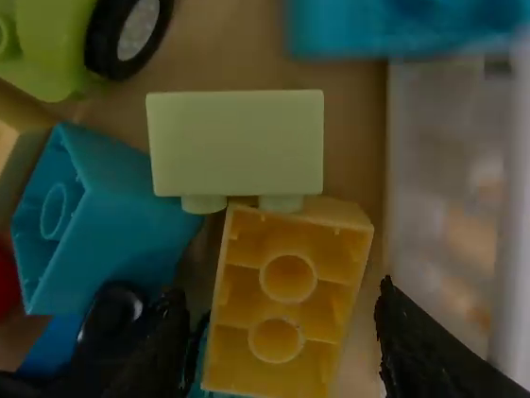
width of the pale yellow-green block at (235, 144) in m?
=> 0.019 m
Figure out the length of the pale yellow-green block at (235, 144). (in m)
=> 0.032 m
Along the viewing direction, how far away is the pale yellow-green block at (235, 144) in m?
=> 0.068 m
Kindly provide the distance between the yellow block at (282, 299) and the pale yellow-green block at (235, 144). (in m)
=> 0.037 m
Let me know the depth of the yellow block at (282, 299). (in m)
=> 0.082 m
